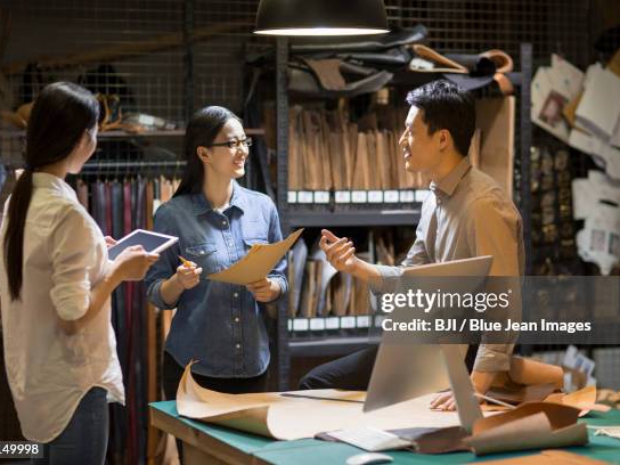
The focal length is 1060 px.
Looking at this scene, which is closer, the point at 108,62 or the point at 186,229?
the point at 186,229

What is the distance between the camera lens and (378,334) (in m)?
3.43

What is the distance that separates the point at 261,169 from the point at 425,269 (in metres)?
2.48

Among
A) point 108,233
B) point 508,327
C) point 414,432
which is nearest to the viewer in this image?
point 414,432

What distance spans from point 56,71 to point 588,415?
14.7 feet

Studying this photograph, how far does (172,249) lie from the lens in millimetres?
4170

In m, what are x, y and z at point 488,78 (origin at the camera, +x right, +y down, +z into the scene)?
(0.96, -0.83, 5.68)

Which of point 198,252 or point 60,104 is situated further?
point 198,252

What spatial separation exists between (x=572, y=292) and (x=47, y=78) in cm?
342

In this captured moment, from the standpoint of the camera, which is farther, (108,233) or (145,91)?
(145,91)

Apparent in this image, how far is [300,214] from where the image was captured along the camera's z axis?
541 cm

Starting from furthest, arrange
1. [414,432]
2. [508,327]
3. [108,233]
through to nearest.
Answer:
[108,233] > [508,327] > [414,432]

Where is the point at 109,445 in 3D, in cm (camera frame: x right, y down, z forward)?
(-107, 114, 567)

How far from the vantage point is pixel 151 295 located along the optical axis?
4.11 metres

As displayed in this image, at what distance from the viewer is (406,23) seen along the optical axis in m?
6.84

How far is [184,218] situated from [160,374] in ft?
6.62

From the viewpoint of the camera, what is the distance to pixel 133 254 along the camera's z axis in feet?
10.7

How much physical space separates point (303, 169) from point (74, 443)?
2699 mm

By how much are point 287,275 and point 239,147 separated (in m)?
1.39

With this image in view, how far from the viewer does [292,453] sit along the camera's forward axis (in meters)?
2.89

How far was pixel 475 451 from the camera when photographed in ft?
9.36

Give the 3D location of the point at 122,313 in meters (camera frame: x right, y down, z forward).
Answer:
(-0.99, 0.43, 5.58)

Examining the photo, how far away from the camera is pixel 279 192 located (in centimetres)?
532
